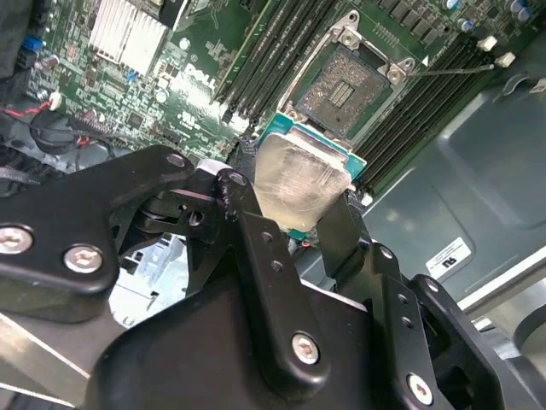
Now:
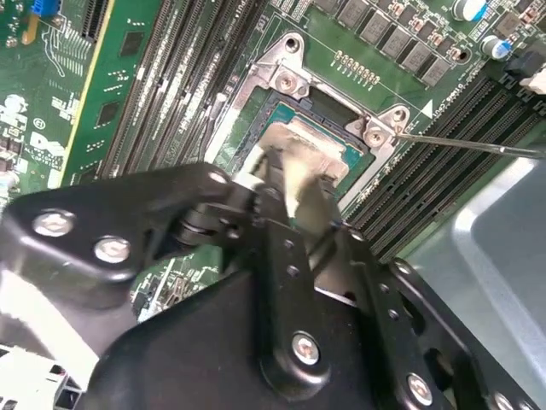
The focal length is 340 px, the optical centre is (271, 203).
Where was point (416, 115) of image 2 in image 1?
[418, 64]
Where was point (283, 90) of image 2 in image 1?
[345, 43]
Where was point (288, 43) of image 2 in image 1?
[350, 16]
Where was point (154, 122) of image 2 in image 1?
[266, 60]
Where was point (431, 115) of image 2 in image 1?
[427, 65]
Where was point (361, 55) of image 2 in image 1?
[390, 26]
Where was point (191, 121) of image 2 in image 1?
[287, 61]
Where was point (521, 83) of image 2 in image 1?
[477, 45]
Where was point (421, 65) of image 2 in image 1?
[423, 33]
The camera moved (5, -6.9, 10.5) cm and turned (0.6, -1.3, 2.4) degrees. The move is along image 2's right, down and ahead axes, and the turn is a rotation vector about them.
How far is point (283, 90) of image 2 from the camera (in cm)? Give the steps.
Same point in image 1: (345, 43)
Lens distortion: small
Corrected for the turn = (345, 43) rotated by (-0.6, 1.3, -2.4) degrees = (346, 43)
Parallax in x = 346 - 283 = 63 px
Pixels from centre = 346 - 271 = 75 px
Depth = (focal length * move right - pixels from centre * move ahead) / parallax = (340 * 5 - 75 * 10.5) / 63 = (1700 - 787.5) / 63 = 912.5 / 63 = 14.5 cm
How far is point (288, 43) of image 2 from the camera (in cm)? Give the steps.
Same point in image 1: (350, 16)
Lens distortion: small
Corrected for the turn = (350, 16) rotated by (-0.6, 1.3, -2.4) degrees = (350, 16)
Parallax in x = 350 - 288 = 62 px
Pixels from centre = 350 - 271 = 79 px
Depth = (focal length * move right - pixels from centre * move ahead) / parallax = (340 * 5 - 79 * 10.5) / 62 = (1700 - 829.5) / 62 = 870.5 / 62 = 14.0 cm
